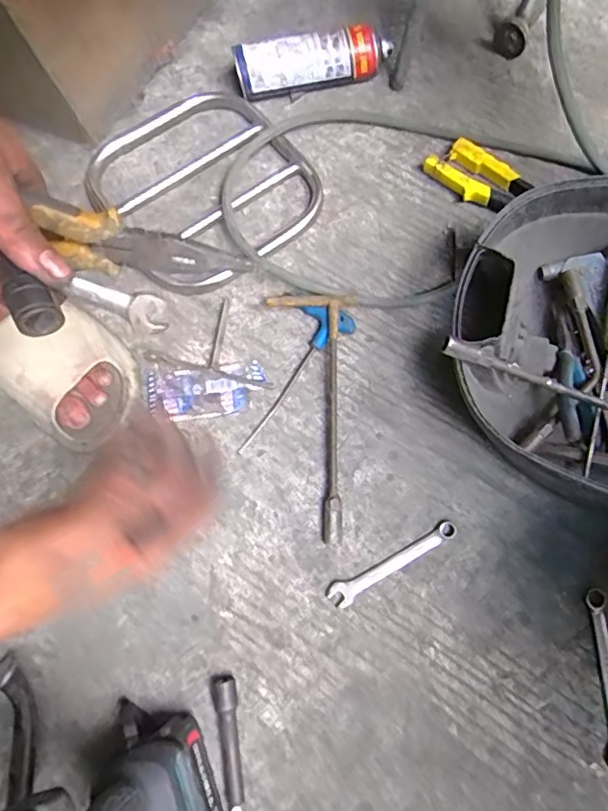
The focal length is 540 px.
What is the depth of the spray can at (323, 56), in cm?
74.2
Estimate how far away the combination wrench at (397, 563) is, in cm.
56.7
